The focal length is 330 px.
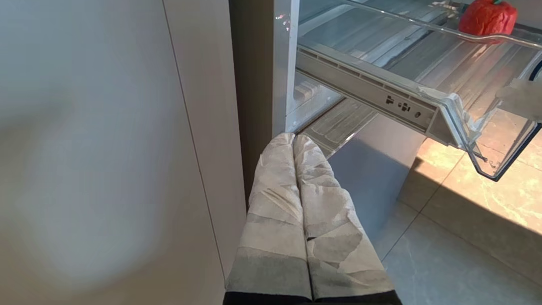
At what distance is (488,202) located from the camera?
131.8 cm

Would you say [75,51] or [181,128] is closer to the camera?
[75,51]

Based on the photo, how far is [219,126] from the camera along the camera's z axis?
0.35m

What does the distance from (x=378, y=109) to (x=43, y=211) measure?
1.119 ft

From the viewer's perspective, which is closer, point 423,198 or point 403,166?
point 403,166

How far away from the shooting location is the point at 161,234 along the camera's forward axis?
35.4 cm

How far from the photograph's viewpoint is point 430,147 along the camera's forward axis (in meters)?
1.51

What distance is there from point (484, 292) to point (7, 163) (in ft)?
4.33

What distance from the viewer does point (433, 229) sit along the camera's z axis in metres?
1.23

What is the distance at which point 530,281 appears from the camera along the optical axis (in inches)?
43.26

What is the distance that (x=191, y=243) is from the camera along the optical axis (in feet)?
1.35

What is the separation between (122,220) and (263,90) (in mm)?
198

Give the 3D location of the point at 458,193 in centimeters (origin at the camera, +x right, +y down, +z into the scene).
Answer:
(77.5, 16.8, 134.8)

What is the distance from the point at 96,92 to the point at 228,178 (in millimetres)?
211

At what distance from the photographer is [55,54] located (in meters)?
0.20

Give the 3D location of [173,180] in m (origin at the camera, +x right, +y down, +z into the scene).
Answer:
(-0.099, 0.028, 0.329)

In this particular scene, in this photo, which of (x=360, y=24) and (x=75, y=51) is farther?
(x=360, y=24)
